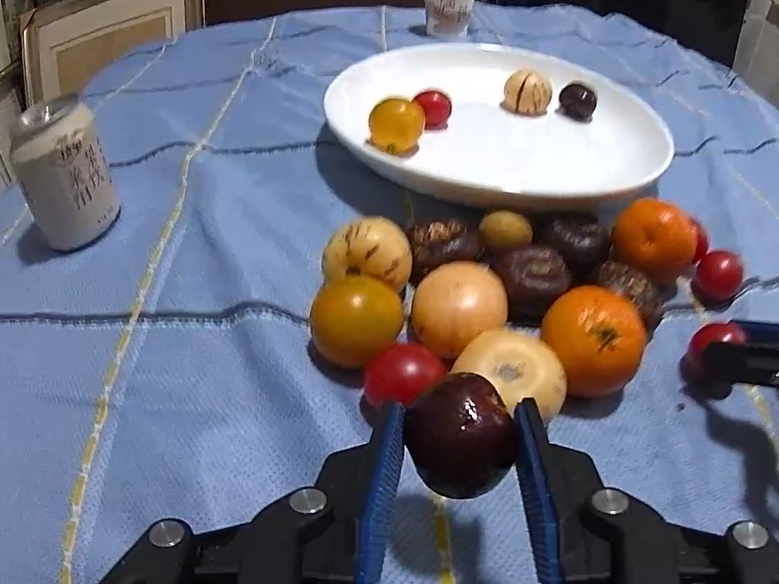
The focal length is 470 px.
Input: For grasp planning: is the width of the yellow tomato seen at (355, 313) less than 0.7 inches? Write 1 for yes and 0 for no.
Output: 0
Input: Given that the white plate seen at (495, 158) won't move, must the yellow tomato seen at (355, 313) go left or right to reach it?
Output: right
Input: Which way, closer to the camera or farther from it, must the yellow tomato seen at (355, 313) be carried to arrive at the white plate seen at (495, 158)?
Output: farther
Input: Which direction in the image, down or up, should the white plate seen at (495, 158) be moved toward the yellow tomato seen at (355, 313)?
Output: down
